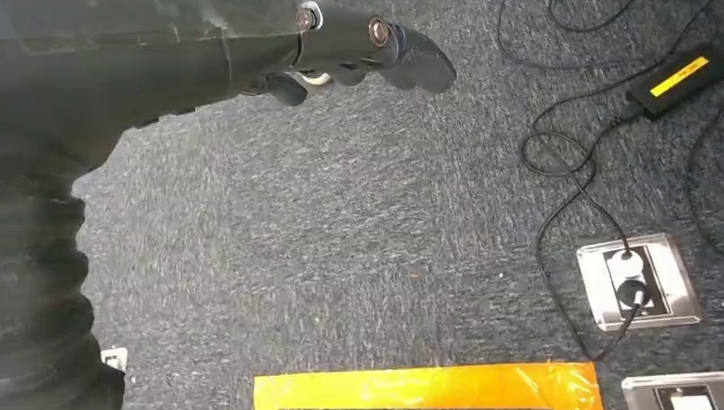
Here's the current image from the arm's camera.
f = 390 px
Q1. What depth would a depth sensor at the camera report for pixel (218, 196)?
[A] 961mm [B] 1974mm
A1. [A]

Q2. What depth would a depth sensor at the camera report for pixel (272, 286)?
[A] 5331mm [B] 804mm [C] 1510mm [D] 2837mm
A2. [B]

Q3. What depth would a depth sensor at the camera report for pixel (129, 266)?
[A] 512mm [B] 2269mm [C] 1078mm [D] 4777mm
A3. [C]

